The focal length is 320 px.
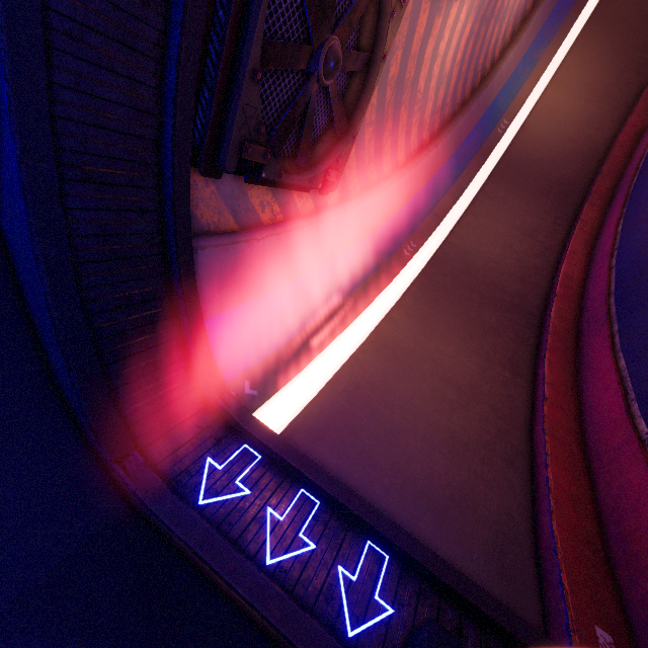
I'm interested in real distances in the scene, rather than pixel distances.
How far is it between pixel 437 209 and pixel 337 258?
10949 mm

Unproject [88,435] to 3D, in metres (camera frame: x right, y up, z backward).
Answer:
(-3.51, -1.67, -4.83)

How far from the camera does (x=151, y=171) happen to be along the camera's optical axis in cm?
542

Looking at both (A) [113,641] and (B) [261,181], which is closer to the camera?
(A) [113,641]

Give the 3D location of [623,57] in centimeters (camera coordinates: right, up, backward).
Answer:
(2376, 2119, -2573)

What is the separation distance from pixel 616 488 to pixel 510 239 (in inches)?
623

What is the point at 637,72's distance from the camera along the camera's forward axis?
83.0 ft

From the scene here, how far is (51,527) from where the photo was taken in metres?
4.15

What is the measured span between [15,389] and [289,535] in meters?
4.54

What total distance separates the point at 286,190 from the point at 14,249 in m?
7.12

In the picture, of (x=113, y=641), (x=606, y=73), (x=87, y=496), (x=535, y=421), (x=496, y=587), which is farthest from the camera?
(x=606, y=73)

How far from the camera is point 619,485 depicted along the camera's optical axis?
817 centimetres

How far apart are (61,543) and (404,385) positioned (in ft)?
29.5

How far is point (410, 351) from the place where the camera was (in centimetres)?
1235

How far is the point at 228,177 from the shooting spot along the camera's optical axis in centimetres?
775

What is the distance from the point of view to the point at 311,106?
316 inches

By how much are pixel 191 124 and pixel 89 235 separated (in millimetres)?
2495

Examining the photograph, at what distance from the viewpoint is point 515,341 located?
14609 millimetres

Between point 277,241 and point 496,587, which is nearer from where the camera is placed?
point 496,587

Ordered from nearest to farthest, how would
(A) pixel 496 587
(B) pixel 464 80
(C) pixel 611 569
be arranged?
(A) pixel 496 587 → (C) pixel 611 569 → (B) pixel 464 80

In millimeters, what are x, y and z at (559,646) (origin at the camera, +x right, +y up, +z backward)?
(3800, -5206, -5230)

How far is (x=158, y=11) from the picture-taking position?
457 cm

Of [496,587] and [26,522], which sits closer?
[26,522]
